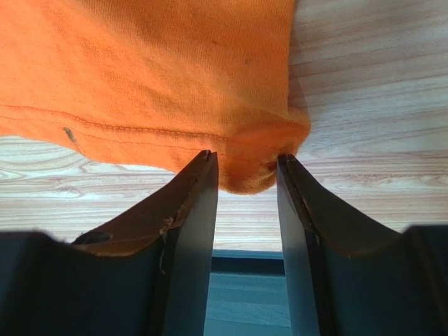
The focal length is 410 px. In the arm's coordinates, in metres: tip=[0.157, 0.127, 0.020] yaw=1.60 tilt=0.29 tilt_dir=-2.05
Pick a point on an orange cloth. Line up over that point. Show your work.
Orange cloth: at (71, 12)
Spot straight below the gripper: (249, 146)
Gap right in the picture ≈ -0.059 m
Gap up in the picture ≈ 0.050 m
Picture right, in the arm's axes = (cos(yaw), sin(yaw)) = (cos(1.60), sin(1.60)) = (-0.029, 1.000)
Picture up, in the arm's axes = (-sin(yaw), cos(yaw)) = (-1.000, -0.029)
Move = gap right * picture right + gap up * picture up = -0.059 * (-0.029, 1.000) + 0.050 * (-1.000, -0.029) = (-0.048, -0.060) m
Target = tip + move = (0.157, 0.127) + (-0.048, -0.060) = (0.109, 0.067) m
Distance to move = sqrt((-0.048)^2 + (-0.060)^2) = 0.077 m
Already lined up (within 0.02 m)? 0.077 >= 0.02, so no
